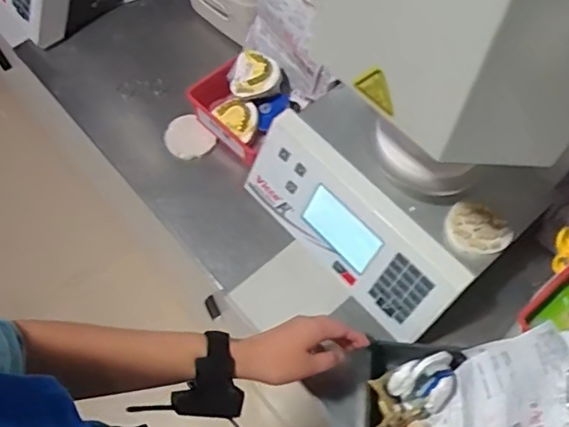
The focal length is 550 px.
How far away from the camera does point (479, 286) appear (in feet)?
2.51

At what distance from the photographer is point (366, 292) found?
0.72 m

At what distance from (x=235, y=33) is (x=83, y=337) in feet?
2.00

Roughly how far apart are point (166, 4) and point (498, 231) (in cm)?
75.0

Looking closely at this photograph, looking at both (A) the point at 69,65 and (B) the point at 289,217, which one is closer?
(B) the point at 289,217

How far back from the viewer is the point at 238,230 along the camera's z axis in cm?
82.2

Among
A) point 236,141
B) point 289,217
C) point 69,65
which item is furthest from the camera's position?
point 69,65

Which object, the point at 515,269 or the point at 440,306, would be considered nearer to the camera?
the point at 440,306

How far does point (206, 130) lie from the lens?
2.868 feet

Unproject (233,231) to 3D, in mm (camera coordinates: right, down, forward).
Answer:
(-75, 27, 822)

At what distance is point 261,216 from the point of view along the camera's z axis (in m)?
0.82

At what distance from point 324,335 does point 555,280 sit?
286mm

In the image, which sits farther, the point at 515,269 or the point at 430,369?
the point at 515,269

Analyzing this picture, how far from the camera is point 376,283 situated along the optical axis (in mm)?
706

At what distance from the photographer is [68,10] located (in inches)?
37.48

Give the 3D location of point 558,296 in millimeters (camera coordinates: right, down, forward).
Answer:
(332, 101, 661)

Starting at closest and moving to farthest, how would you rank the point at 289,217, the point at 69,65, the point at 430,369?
the point at 430,369 < the point at 289,217 < the point at 69,65

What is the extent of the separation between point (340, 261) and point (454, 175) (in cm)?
18.5

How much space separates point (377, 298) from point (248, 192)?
0.25 meters

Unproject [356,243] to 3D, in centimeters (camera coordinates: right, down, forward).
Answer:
(9.3, 3.8, 71.2)

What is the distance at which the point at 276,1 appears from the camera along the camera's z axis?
0.82 m

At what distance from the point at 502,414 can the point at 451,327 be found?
0.16 metres

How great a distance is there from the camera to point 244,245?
80.9 cm
